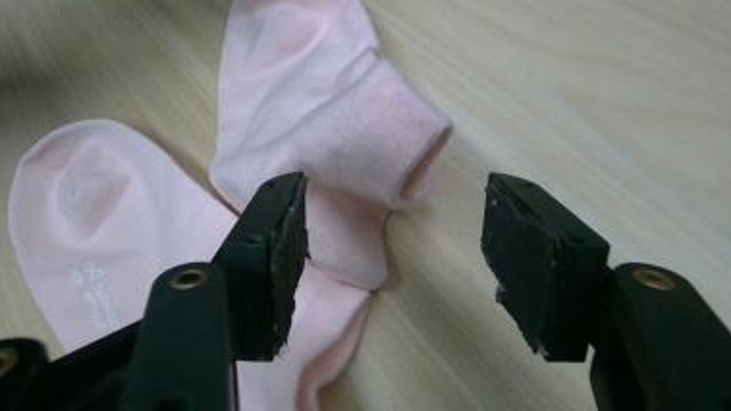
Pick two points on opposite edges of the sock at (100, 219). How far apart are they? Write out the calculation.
Physical span ≈ 7.2 cm
Opposite edges: (27, 281), (172, 160)
Span in pixels = sqrt((172 - 27)^2 + (281 - 160)^2) = 189 px
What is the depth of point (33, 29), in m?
0.265
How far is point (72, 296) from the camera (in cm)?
16.1
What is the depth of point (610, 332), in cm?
6.7
